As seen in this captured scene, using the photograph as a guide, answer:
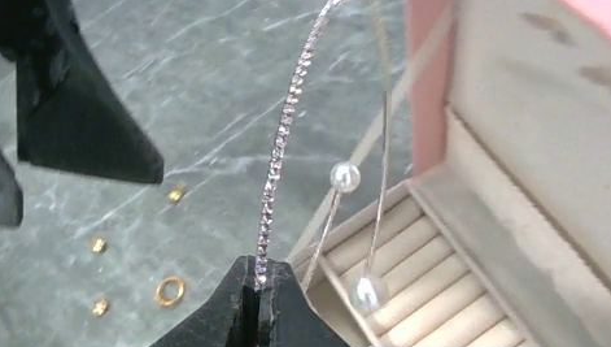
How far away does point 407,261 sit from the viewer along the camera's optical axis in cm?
30.4

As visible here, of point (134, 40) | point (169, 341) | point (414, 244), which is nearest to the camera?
point (169, 341)

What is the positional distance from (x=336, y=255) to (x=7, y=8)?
0.201m

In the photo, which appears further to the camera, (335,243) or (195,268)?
(195,268)

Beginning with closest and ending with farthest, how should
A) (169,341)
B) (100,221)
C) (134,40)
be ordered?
(169,341), (100,221), (134,40)

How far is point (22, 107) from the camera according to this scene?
248 mm

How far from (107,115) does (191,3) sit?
35.1cm

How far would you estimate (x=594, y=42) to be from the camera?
16.0 centimetres

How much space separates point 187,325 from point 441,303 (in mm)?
216

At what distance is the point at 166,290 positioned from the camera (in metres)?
0.431

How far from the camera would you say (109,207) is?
487 millimetres

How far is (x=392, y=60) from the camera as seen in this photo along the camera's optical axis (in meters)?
0.447

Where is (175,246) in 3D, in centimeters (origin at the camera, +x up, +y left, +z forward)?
(-5.8, 10.4, 44.5)

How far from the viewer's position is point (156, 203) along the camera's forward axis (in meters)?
0.470

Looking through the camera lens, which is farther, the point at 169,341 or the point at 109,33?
the point at 109,33

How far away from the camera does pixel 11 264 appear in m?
0.500

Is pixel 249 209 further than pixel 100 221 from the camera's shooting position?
No

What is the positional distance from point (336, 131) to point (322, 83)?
0.048 m

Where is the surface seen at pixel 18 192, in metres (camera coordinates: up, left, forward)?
(-0.006, 0.083, 0.160)

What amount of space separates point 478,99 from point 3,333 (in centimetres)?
44.0

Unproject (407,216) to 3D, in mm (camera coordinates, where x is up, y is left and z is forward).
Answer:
(-24, -56, 312)

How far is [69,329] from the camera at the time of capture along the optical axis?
0.448m

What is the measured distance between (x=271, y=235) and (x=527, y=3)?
27.6cm
